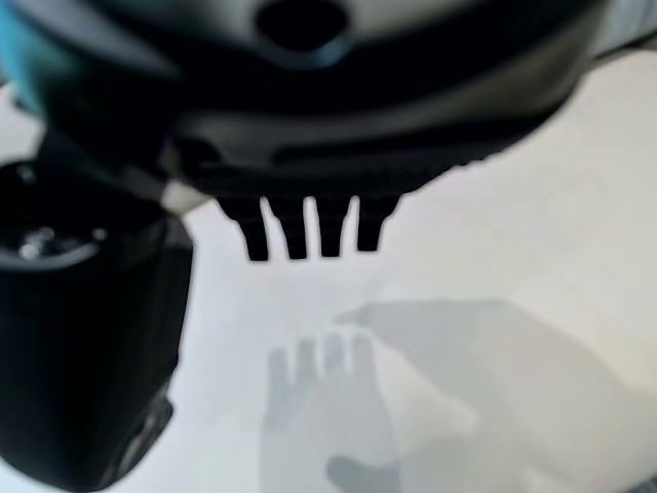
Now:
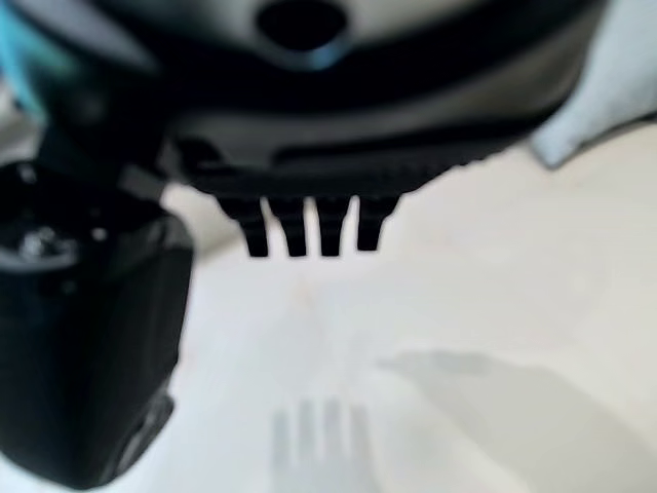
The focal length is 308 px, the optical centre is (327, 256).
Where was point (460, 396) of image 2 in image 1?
[435, 379]
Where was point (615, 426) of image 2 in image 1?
[608, 396]
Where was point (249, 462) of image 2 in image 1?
[209, 476]
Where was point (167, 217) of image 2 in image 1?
on the gripper
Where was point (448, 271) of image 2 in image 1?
[417, 244]
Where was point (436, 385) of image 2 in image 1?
[409, 369]
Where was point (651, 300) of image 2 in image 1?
[637, 251]
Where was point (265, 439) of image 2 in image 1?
[226, 448]
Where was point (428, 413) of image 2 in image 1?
[401, 401]
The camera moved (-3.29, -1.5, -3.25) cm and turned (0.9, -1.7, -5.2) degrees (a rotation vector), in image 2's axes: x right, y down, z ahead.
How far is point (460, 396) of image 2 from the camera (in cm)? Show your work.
Same point in image 1: (435, 379)
Lens distortion: small
Corrected for the turn = (435, 379) rotated by (-0.9, 1.7, 5.2) degrees = (434, 396)
Parallax in x = 434 − 460 = -26 px
Pixels from centre = 434 − 327 = 107 px
Depth = (focal length × move right − pixels from centre × move ahead) / parallax = (308 × (-3.29) − 107 × (-3.25)) / (-26) = (-1013.32 − (-347.75)) / (-26) = -665.57 / (-26) = 25.6 cm
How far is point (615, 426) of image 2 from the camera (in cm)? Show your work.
Same point in image 1: (608, 396)
Lens distortion: small
Corrected for the turn = (608, 396) rotated by (-0.9, 1.7, 5.2) degrees = (613, 432)
Parallax in y = 432 − 426 = 6 px, too small to triangulate
Depth by eye ≈ 21.3 cm
